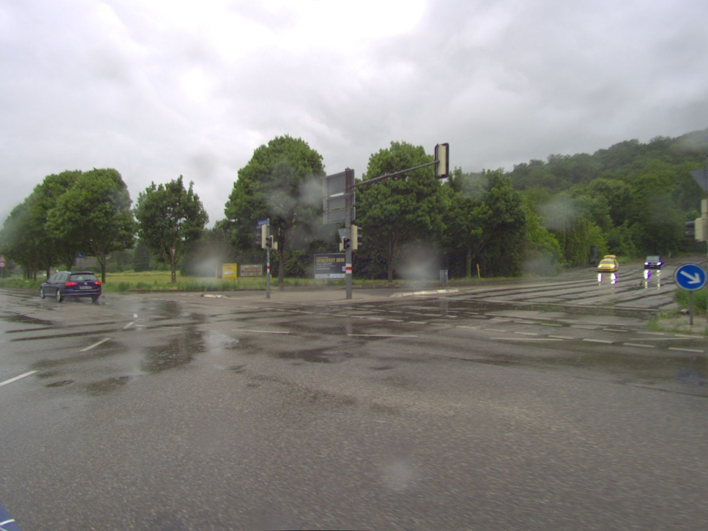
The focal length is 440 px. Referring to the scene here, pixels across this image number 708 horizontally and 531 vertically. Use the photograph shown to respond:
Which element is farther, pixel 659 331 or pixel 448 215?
pixel 448 215

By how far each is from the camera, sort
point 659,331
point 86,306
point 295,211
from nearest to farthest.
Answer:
point 659,331
point 86,306
point 295,211

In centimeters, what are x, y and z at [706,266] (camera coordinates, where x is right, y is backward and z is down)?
(824, -1106, 2)

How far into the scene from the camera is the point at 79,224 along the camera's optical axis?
37.9m

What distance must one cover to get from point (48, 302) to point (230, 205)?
17.4m

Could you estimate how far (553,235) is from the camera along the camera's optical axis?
52.7 m

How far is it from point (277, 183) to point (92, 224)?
61.8 ft

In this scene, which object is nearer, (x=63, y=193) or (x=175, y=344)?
(x=175, y=344)

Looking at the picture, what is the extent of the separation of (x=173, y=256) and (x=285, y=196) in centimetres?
932

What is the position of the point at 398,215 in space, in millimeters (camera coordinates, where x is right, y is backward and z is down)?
(3407, -34609, -3779)

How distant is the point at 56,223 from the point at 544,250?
1943 inches

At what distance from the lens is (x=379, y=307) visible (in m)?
17.1

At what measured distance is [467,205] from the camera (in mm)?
40651

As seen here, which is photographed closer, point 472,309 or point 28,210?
point 472,309

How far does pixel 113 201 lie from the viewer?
131 feet

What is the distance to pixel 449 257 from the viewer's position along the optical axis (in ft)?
158

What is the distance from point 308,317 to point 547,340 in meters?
6.84

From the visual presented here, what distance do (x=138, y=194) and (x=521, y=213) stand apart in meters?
34.1

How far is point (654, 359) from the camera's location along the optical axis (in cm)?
1146

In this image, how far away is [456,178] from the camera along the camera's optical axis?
43.1 m

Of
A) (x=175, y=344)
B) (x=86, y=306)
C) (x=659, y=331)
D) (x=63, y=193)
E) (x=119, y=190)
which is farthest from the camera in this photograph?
(x=63, y=193)

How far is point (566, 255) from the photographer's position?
61872 millimetres

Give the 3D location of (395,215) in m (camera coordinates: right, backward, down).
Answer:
(3.14, -34.24, -3.74)
